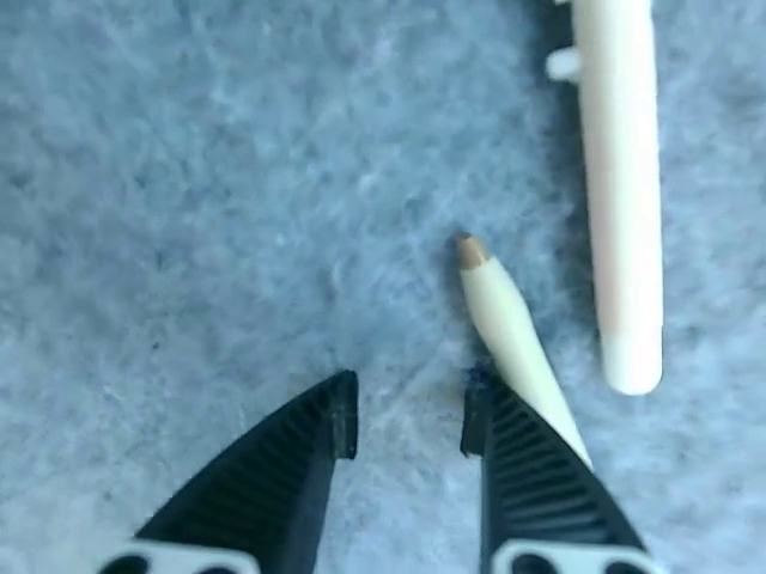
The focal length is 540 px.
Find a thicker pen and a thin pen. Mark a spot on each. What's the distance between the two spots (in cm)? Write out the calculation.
Thicker pen: pixel (621, 193), depth ≈ 9.8 cm
Thin pen: pixel (503, 316), depth ≈ 11.0 cm
Offset across the image ≈ 3.0 cm
Depth offset = 11.0 − 9.8 = 1.2 cm
Straight-line distance = √(offset across the image² + depth offset²) = √(3.0² + 1.2²) = 3.2 cm
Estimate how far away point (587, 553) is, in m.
0.076
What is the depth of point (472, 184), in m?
0.104
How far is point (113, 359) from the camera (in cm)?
11.9
